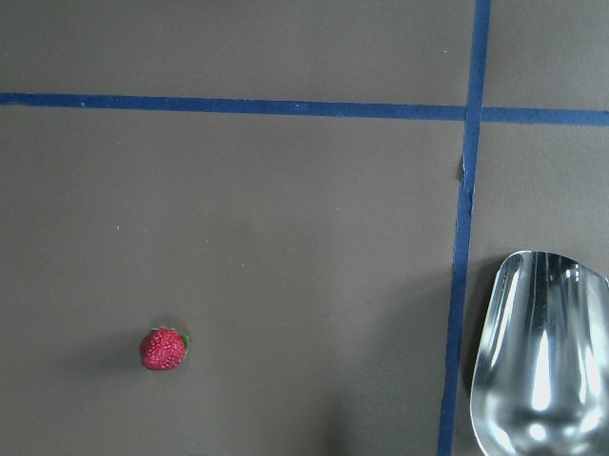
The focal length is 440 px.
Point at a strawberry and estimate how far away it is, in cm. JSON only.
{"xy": [166, 350], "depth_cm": 31.7}
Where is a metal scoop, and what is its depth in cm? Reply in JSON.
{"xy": [538, 361], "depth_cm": 29.3}
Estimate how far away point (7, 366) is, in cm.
35.7
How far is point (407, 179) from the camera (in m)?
0.312
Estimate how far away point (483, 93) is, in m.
0.303
